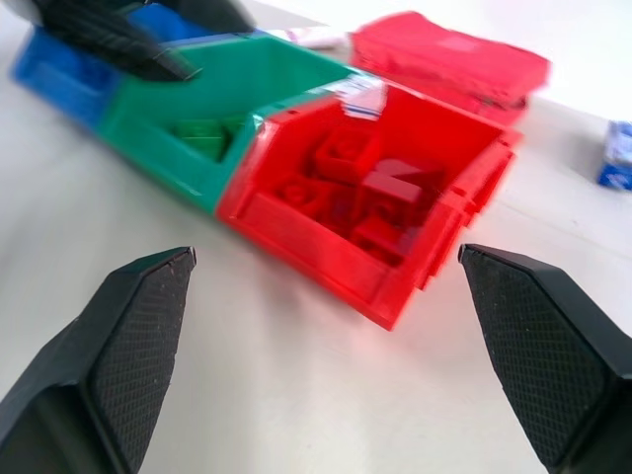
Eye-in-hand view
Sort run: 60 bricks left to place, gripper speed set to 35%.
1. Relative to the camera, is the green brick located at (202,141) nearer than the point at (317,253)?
nope
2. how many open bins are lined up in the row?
Three
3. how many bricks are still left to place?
There are 60 bricks left to place.
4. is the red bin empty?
No, it has red pieces in it.
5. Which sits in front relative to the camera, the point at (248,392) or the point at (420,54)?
the point at (248,392)
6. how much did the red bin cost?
Can't tell from the photo.
